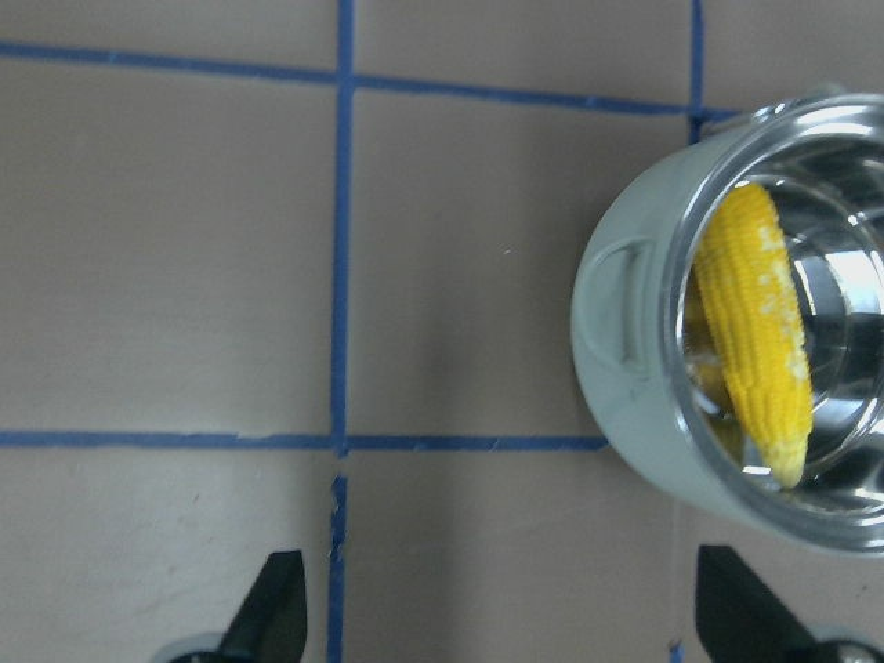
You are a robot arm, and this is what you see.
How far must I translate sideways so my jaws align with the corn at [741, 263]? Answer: Relative to the jaws, the side-to-side position of the corn at [741, 263] is 0.151 meters right.
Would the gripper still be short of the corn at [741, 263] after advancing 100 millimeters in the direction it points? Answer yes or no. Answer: Yes.
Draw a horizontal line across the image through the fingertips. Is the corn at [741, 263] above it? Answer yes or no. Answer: Yes.
